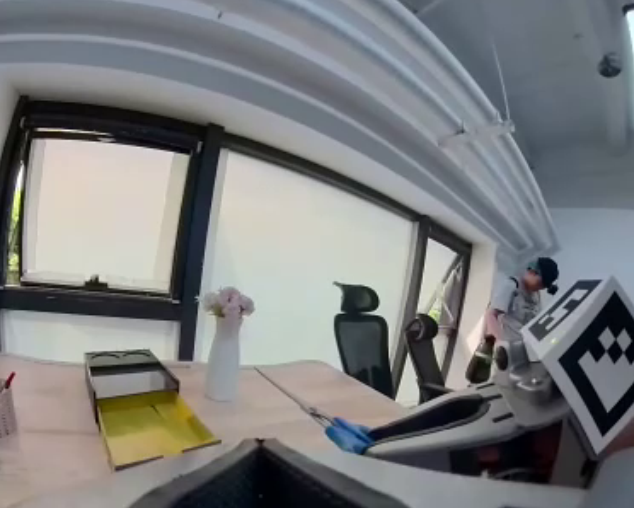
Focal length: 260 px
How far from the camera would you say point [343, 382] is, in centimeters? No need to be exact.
93cm

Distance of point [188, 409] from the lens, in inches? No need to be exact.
17in

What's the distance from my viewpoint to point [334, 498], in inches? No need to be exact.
2in

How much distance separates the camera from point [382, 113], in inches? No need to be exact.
55in

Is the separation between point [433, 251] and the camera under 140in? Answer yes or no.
yes

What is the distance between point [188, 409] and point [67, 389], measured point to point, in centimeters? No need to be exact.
36cm

